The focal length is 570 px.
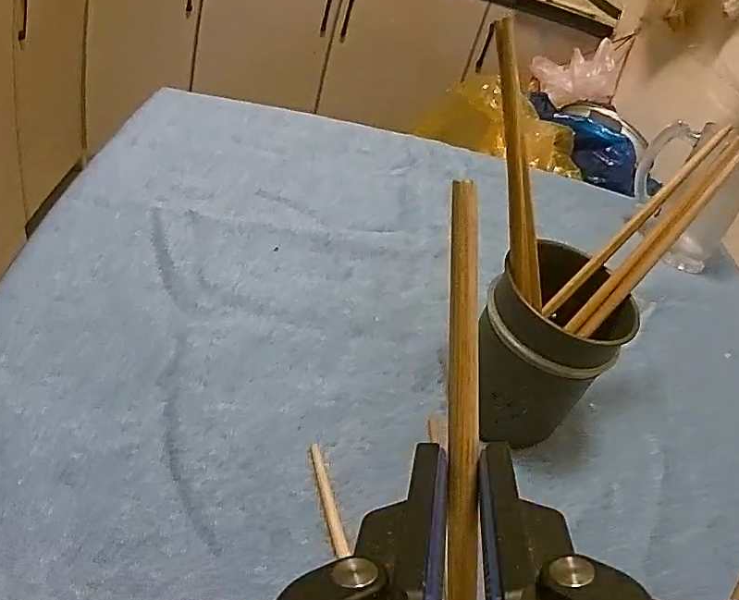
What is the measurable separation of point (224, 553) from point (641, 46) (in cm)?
132.9

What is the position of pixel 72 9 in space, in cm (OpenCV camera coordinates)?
(-81.5, -75.1, 121.3)

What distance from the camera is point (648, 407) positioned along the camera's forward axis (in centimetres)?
37.3

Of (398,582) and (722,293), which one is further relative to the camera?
(722,293)

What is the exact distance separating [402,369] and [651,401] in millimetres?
190

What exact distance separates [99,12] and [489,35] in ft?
3.50

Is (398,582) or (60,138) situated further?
(60,138)

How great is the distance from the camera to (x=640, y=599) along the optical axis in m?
0.07

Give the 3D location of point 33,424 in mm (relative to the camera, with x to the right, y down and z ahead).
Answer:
(-182, 63, 261)

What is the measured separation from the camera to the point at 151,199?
0.42 meters

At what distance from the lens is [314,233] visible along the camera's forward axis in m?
0.44

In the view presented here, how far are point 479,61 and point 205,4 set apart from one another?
2.431ft

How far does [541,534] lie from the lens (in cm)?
8.4

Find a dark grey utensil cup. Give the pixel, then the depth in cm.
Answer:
(543, 363), 27.2 cm

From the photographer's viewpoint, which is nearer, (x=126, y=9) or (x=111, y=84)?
(x=126, y=9)

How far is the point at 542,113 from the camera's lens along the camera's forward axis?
3.296 feet

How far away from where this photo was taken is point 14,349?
0.29 m

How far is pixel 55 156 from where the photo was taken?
4.645ft

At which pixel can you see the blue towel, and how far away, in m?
[145,345], 0.321 m
